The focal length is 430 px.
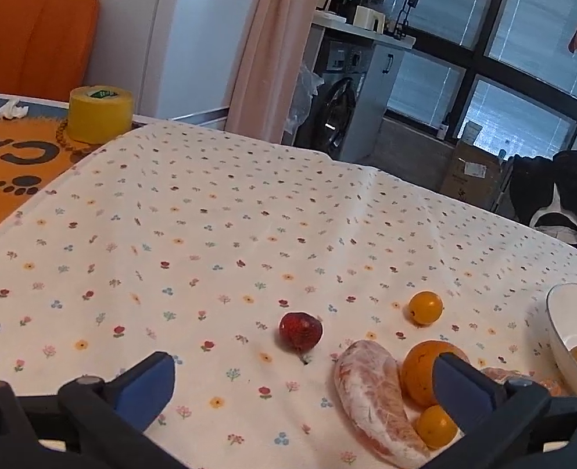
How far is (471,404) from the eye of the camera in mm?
102

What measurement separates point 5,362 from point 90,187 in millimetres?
189

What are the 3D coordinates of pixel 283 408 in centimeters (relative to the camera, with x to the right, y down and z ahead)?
(-0.3, 9.1, 21.5)

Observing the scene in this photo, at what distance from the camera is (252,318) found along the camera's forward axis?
271 mm

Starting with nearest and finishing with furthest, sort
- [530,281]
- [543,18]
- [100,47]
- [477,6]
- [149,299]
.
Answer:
[149,299]
[530,281]
[100,47]
[543,18]
[477,6]

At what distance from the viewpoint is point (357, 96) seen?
7.046 feet

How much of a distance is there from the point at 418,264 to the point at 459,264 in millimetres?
59

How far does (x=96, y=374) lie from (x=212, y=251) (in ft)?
0.470

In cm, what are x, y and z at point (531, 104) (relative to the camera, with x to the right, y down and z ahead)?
(156.9, -87.0, 241.0)

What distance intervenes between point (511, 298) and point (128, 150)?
1.312 ft

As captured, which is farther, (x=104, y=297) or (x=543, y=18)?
(x=543, y=18)

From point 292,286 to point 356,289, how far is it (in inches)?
2.11

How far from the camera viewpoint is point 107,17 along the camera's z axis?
0.900 metres

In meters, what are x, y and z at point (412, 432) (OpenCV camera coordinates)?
(0.066, 0.105, 0.207)

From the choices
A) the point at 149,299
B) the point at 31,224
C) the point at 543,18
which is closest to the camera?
the point at 149,299

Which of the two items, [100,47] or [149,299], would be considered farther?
[100,47]

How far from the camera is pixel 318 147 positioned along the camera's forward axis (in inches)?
76.30

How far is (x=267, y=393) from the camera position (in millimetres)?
218

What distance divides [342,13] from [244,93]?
1.045m

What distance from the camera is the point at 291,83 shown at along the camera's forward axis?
1.321m

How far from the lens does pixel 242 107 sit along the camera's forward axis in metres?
1.245

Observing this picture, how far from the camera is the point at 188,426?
192 millimetres

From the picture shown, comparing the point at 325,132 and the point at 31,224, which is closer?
the point at 31,224
